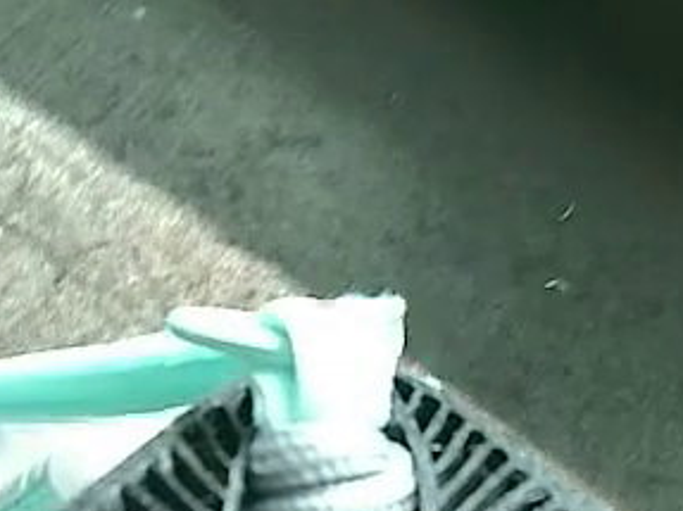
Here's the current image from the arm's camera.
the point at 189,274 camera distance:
15.0 inches
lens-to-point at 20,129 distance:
15.3 inches
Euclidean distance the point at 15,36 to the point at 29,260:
3.5 inches
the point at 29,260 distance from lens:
14.7 inches
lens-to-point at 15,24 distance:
15.9 inches
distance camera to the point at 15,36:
15.8 inches
